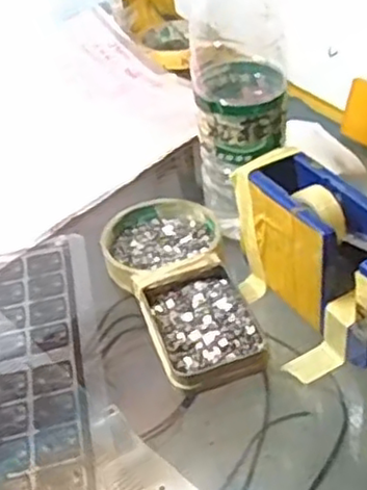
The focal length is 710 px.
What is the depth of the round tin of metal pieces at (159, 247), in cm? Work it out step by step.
Edges: (105, 266), (210, 212)
True span ≈ 8.4 cm
Span in the image = √((210 - 105)² + (266 - 212)²) = 118 px
Depth = focal length · true span / span in the image = 710 · 8.4 / 118 = 50.5 cm
